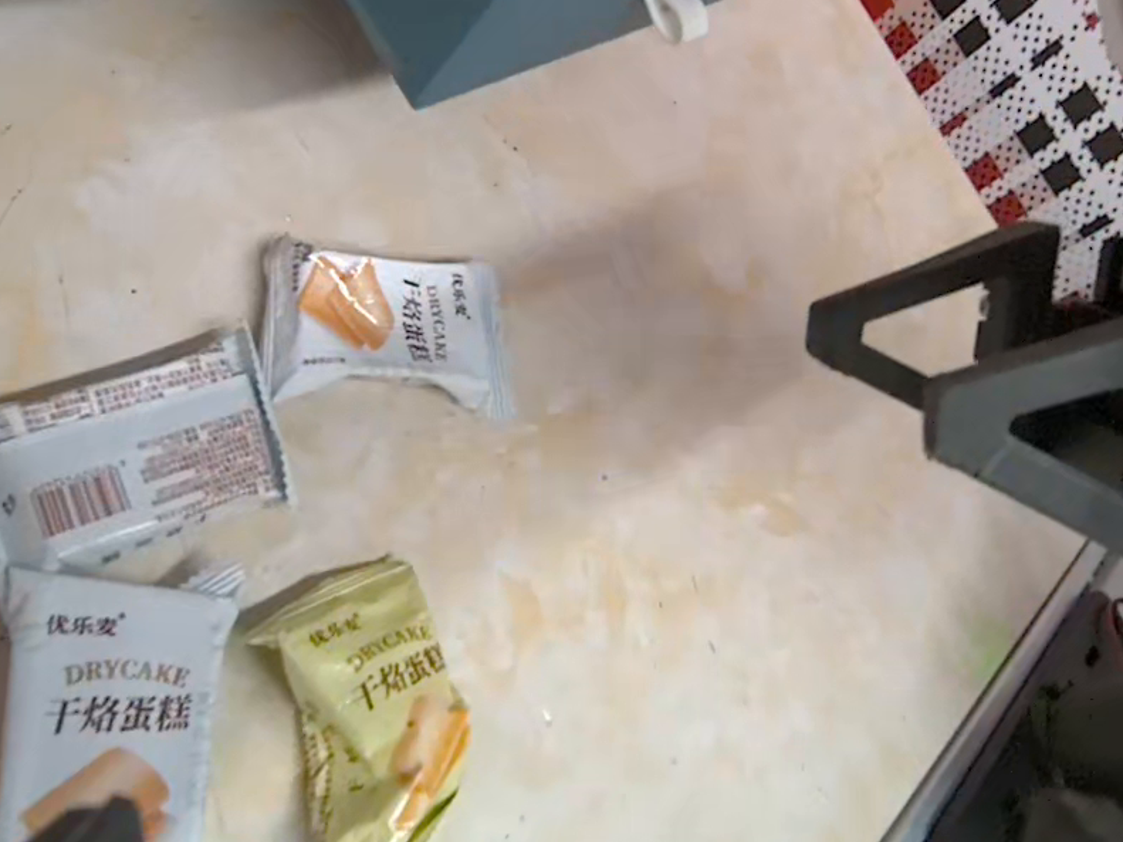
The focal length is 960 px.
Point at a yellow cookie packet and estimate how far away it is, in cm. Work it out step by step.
Location: (351, 632)
Endpoints: (303, 756), (465, 706)
Size in the image = √((465 - 303)² + (756 - 706)²) = 170 px
True size ≈ 4.5 cm
Depth = focal length · true size / size in the image = 960 · 4.5 / 170 = 25.4 cm
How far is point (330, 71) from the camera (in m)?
0.362
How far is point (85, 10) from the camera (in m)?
0.313
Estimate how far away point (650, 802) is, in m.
0.309
